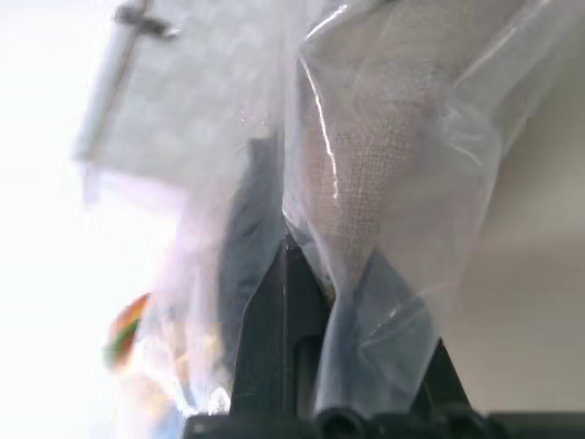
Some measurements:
the spot at (354, 208) distance from lens: 3 in
depth reading for the spot at (264, 313): 3 in
the spot at (251, 399) vs the spot at (357, 159) farther: The spot at (357, 159)
camera depth of the spot at (579, 40): 4 in
point-to-point distance the spot at (579, 40)–the spot at (264, 313): 4 in
camera depth of the spot at (264, 285): 3 in
distance from the spot at (354, 208) to the spot at (264, 285): 1 in
est. distance the spot at (357, 159) to the spot at (251, 399): 2 in
